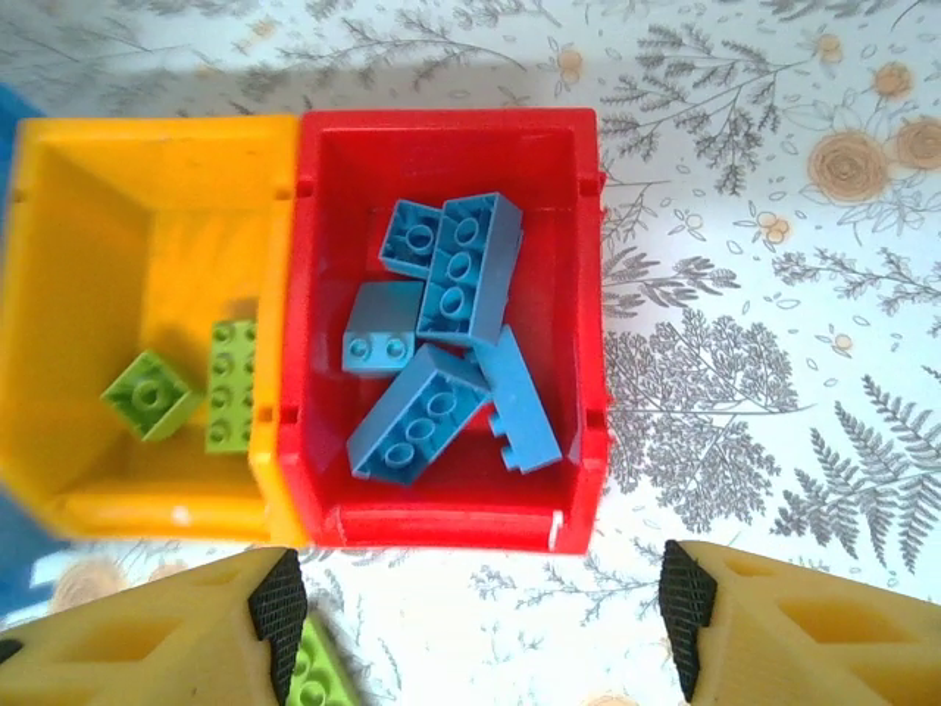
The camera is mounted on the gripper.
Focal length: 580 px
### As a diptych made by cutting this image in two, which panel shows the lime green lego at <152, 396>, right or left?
left

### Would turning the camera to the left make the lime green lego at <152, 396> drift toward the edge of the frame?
no

